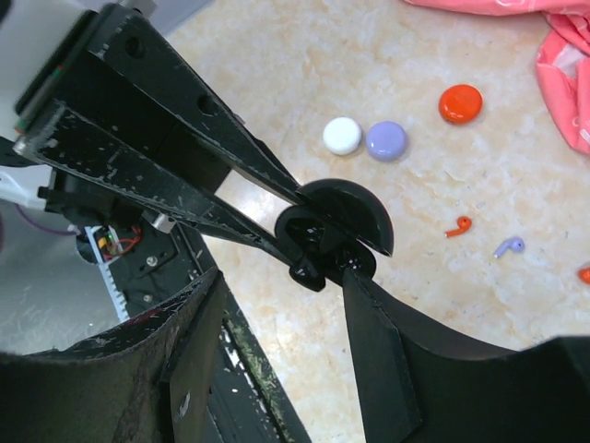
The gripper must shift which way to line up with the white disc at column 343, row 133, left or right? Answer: right
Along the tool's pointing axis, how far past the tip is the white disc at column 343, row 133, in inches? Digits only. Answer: 12
